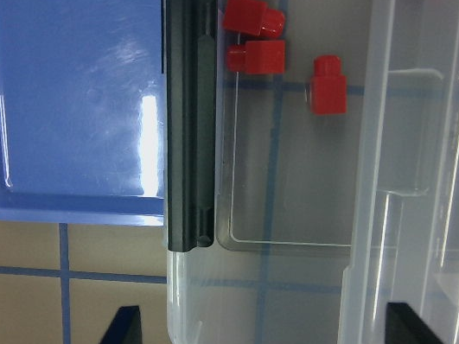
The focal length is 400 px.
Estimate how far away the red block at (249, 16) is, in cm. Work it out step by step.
Physical span ≈ 5.8 cm
Endpoints: (226, 11), (284, 24)
Apparent span = √((284 - 226)² + (24 - 11)²) = 59 px
Depth = focal length · physical span / apparent span = 400 · 5.8 / 59 = 39.3 cm
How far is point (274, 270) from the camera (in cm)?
47.5
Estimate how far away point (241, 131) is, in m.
0.440
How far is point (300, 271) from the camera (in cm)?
47.5
